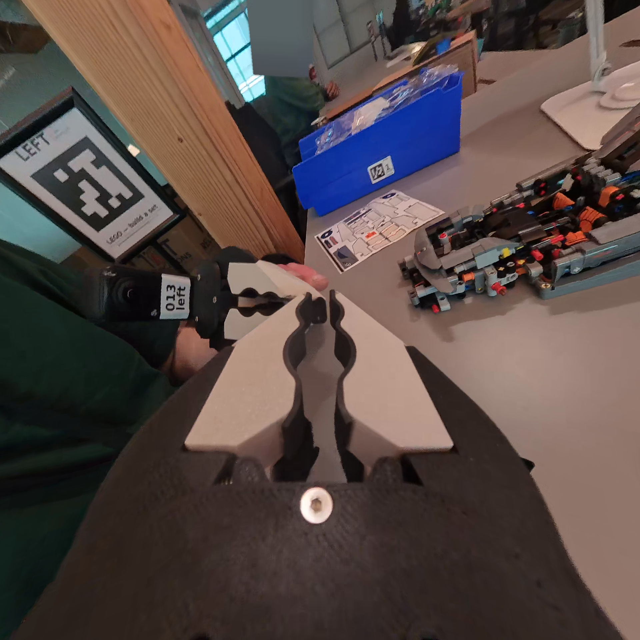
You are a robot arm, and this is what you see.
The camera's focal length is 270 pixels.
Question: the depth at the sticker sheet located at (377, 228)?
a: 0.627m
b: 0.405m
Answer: b

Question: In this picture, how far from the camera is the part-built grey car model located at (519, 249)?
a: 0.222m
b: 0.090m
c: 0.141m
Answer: a

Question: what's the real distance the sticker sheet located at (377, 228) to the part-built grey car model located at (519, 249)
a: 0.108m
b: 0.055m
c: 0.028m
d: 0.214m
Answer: d

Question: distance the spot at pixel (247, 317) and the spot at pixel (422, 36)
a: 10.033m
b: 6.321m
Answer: b

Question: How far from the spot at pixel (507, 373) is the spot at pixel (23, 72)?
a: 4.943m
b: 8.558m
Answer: a

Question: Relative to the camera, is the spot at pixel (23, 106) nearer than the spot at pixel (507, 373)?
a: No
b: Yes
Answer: a

